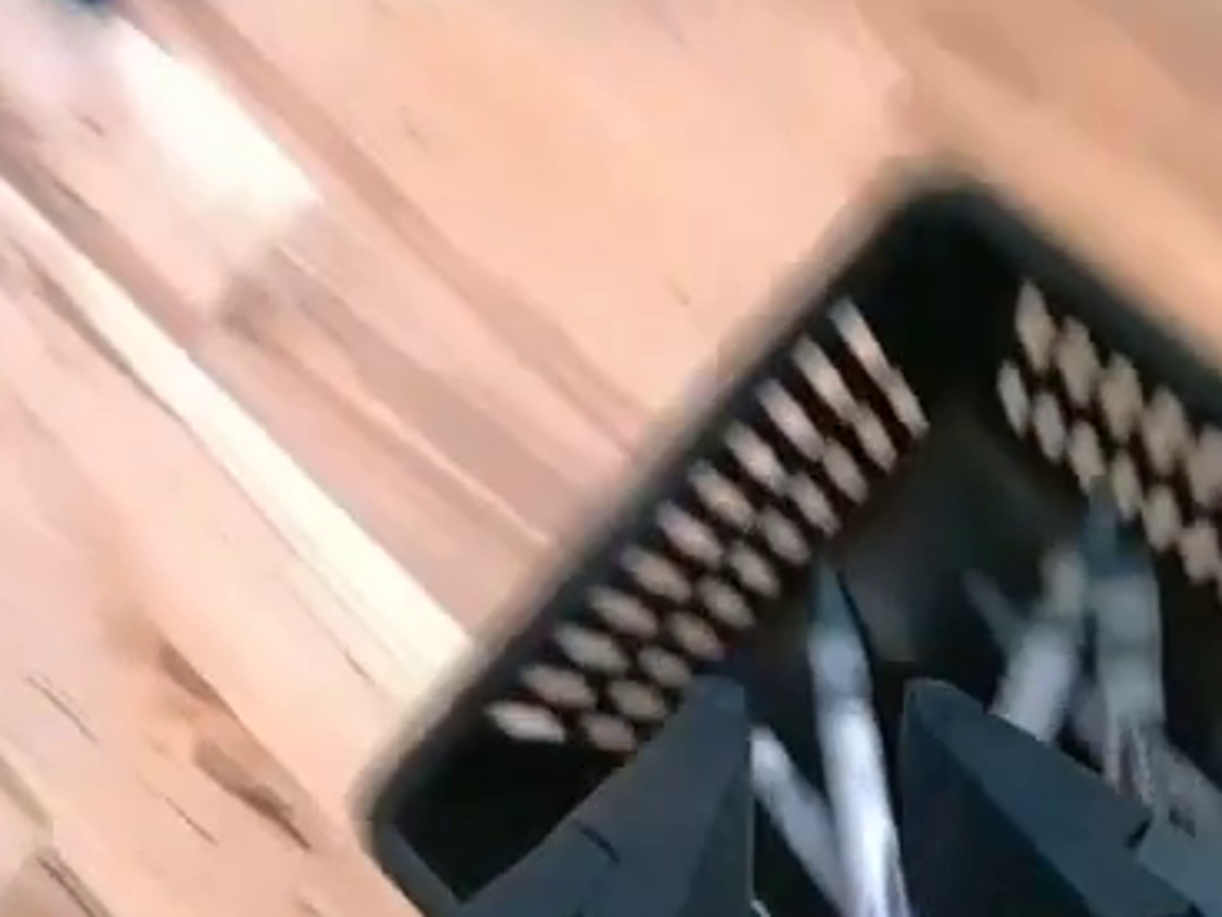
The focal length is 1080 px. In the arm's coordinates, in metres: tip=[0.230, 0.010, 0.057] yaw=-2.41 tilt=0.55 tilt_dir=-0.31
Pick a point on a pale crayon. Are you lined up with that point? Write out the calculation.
Pale crayon: pixel (858, 842)
Spot straight below the gripper: (931, 699)
Error right in the image ~ -0.009 m
Error up in the image ~ -0.020 m
Image right, in the arm's axes = (cos(yaw), sin(yaw)) = (cos(-2.41), sin(-2.41)) = (-0.744, -0.668)
Image up, in the arm's axes = (-sin(yaw), cos(yaw)) = (0.668, -0.744)
Move = error right * image right + error up * image up = -0.009 * (-0.744, -0.668) + (-0.020) * (0.668, -0.744) = (-0.007, 0.021) m
Goal = tip + move = (0.230, 0.010) + (-0.007, 0.021) = (0.223, 0.031) m
Distance to move = sqrt((-0.007)**2 + 0.021**2) = 0.022 m
Lined up (within 0.02 m)? 0.022 >= 0.02, so no
